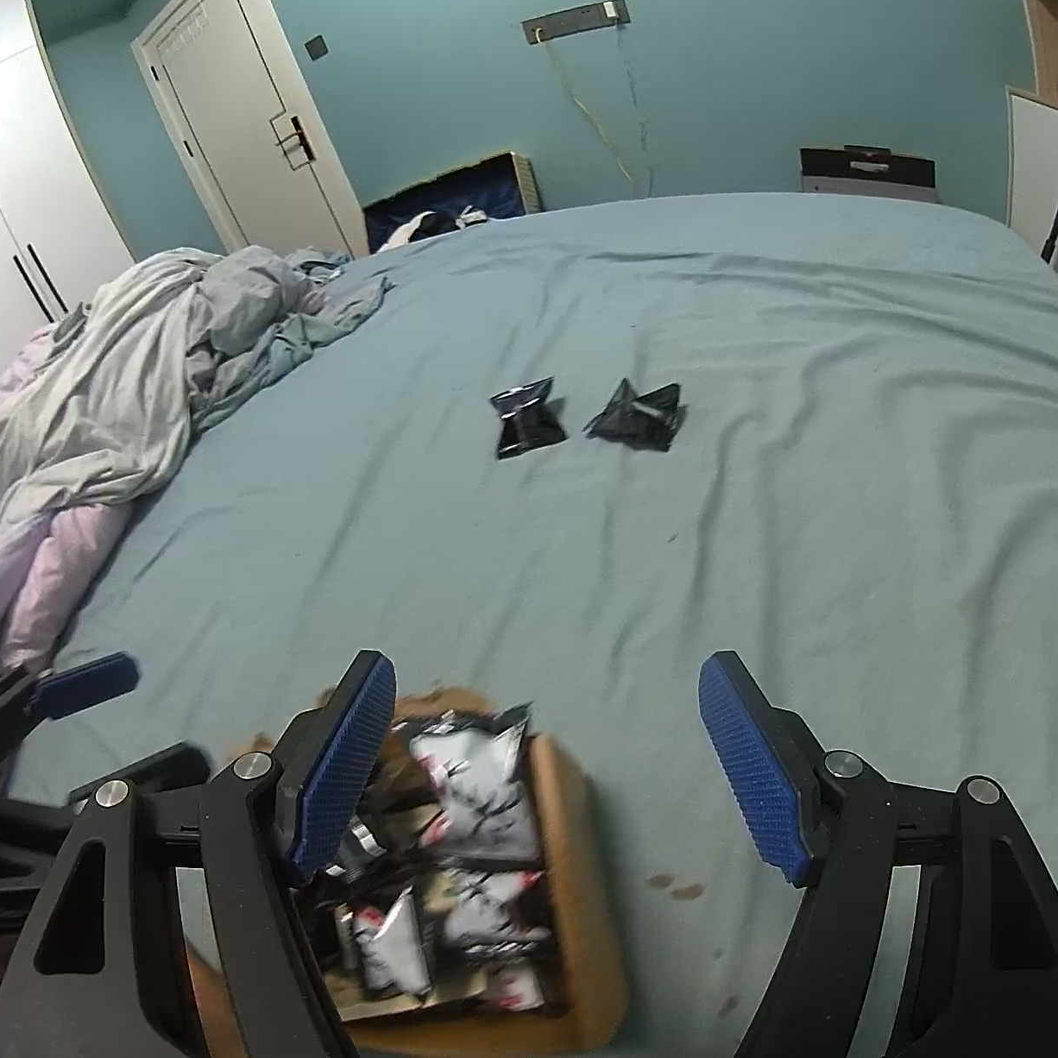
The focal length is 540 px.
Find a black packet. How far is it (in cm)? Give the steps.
Location: (645, 420)
Edge pixels: (604, 409), (680, 418)
Size in the image = √((680 - 604)² + (418 - 409)²) = 77 px
Real size ≈ 5.8 cm
Distance from the camera = focal length × real size / size in the image = 540 × 5.8 / 77 = 40.7 cm
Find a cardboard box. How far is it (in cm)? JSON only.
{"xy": [592, 958], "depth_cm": 13.9}
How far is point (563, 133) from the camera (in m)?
1.422
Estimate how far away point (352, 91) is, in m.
1.419
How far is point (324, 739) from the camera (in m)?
0.083
